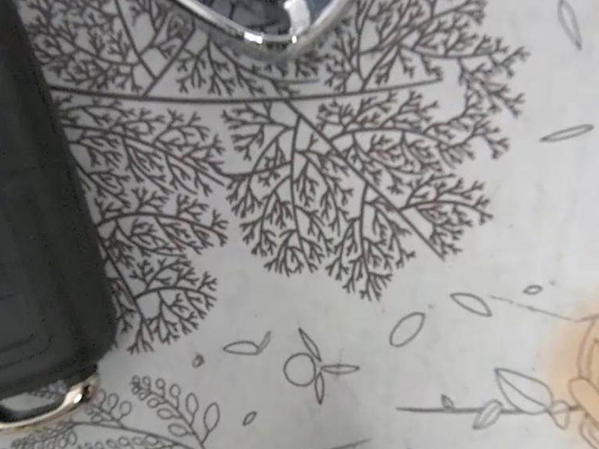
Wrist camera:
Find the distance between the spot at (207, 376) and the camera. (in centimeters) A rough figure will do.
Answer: around 9 centimeters
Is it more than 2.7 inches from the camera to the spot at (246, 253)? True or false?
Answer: true
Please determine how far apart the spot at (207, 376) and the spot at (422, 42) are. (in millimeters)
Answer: around 65 millimeters
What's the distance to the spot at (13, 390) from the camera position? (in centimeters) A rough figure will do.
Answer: around 8 centimeters
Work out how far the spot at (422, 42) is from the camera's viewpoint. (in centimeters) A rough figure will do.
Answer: around 9 centimeters
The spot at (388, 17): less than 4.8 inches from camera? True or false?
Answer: true
